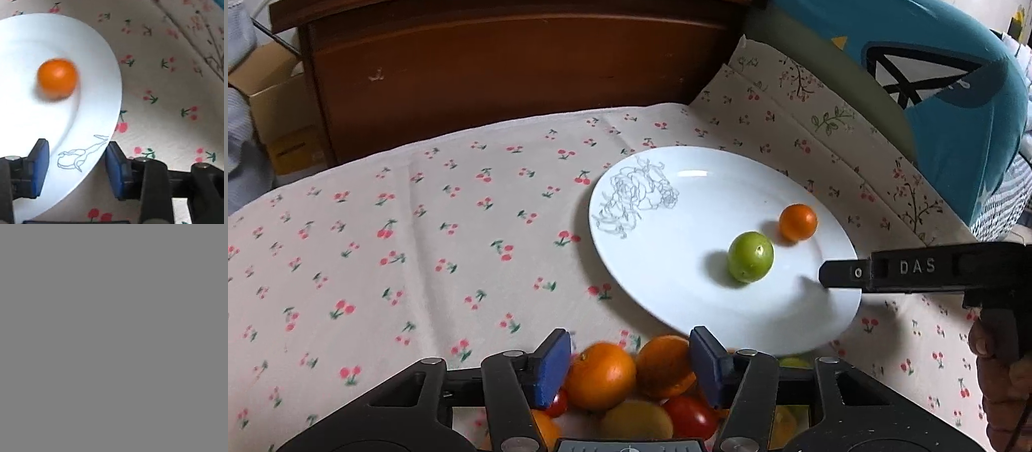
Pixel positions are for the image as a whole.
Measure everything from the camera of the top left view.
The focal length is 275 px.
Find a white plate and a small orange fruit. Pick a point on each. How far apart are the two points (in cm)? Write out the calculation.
White plate: at (13, 44), depth ≈ 22.4 cm
Small orange fruit: at (57, 79), depth ≈ 18.2 cm
Gap in the image plane ≈ 5.0 cm
Depth gap = 22.4 - 18.2 = 4.2 cm
Straight-line distance = √(gap in the image plane² + depth gap²) = √(5.0² + 4.2²) = 6.5 cm
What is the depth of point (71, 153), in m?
0.149
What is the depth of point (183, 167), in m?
0.148
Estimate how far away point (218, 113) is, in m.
0.155
